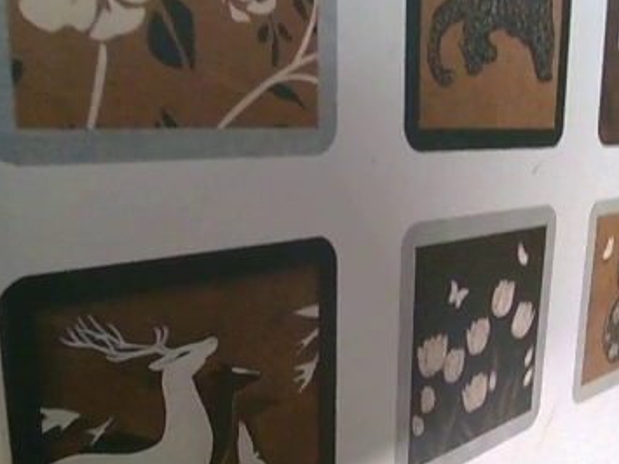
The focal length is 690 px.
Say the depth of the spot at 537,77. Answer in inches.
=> 4.2
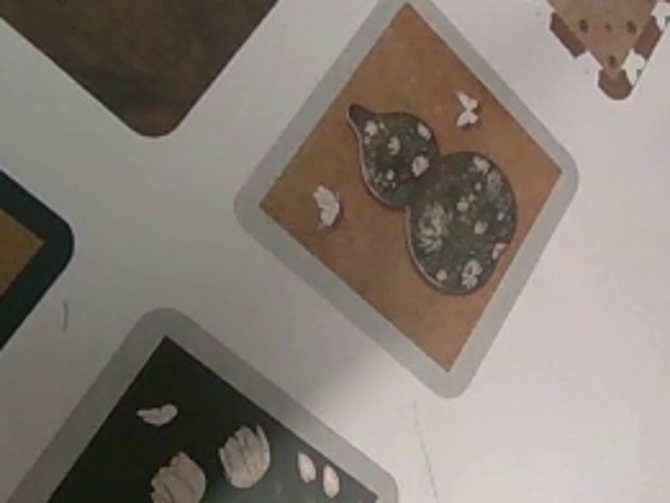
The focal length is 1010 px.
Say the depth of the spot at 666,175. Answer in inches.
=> 5.9
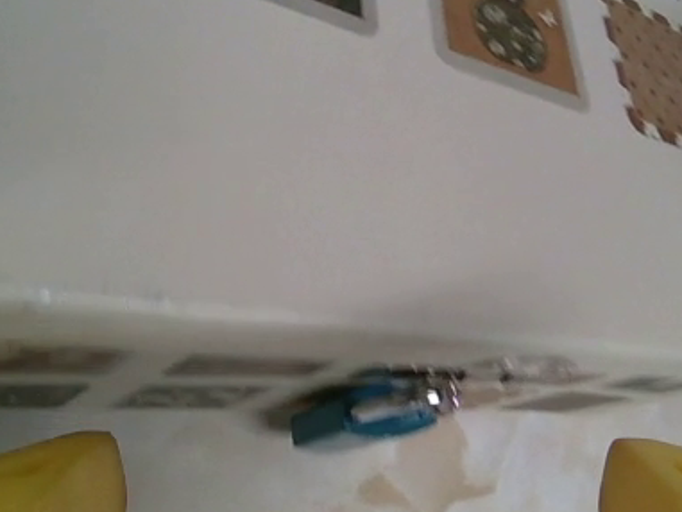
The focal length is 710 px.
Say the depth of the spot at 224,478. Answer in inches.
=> 6.3
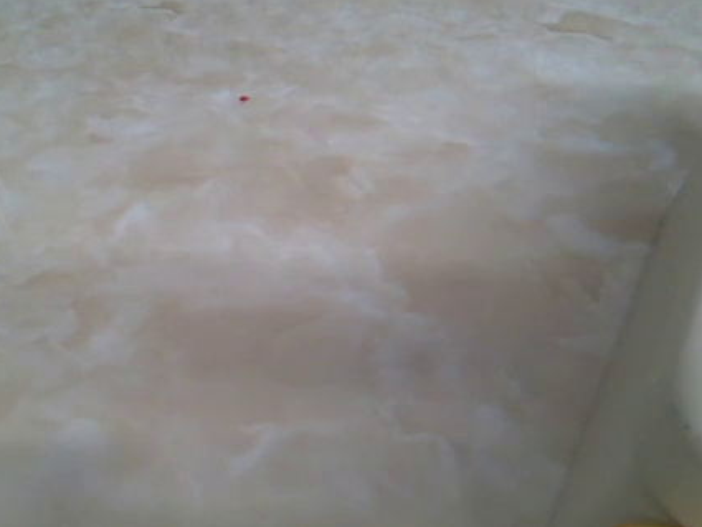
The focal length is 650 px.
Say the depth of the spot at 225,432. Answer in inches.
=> 6.7
